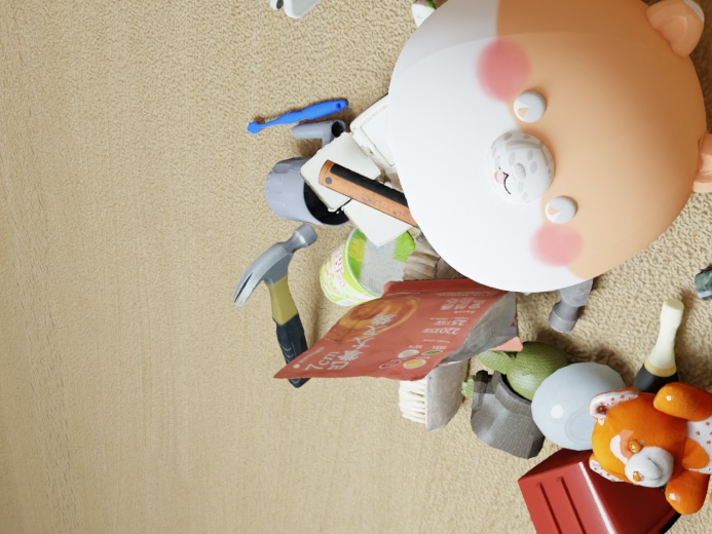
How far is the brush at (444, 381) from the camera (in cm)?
111.5
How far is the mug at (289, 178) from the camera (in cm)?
112.7
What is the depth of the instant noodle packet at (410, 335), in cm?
92.4
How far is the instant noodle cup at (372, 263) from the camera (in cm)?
114.3
